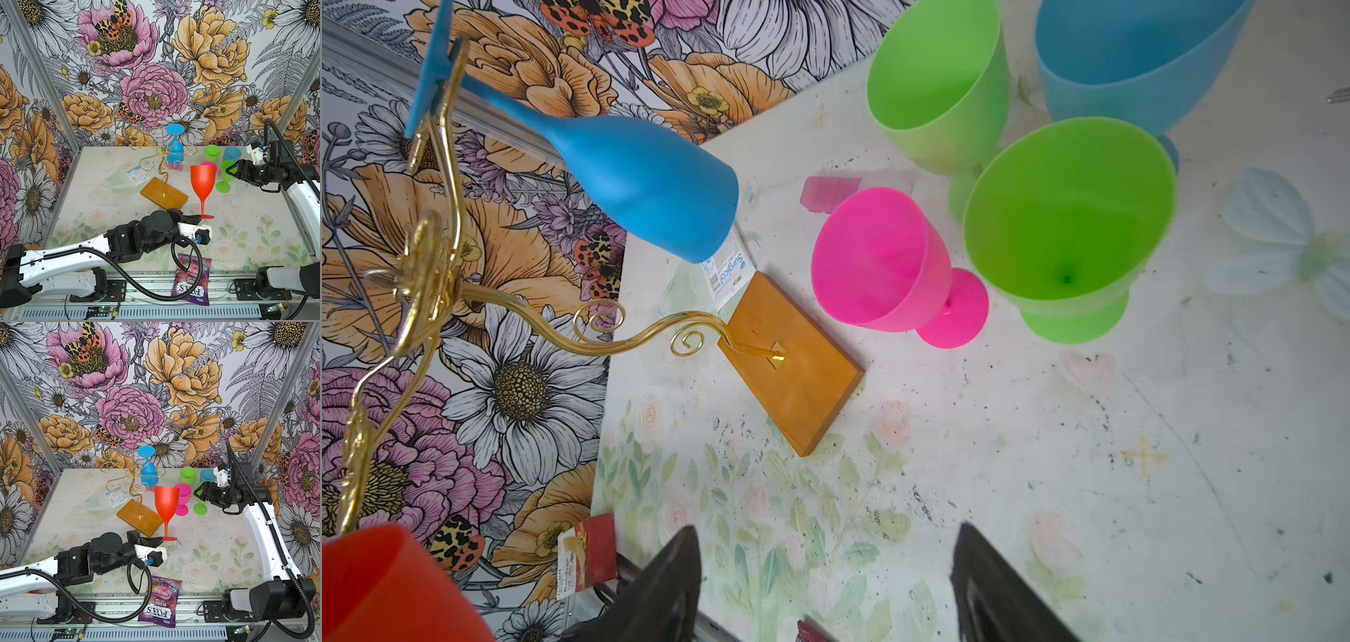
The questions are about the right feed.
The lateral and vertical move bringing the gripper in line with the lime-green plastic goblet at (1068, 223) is fifteen centimetres right and five centimetres up.
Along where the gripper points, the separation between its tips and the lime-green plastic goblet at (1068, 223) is seventeen centimetres.
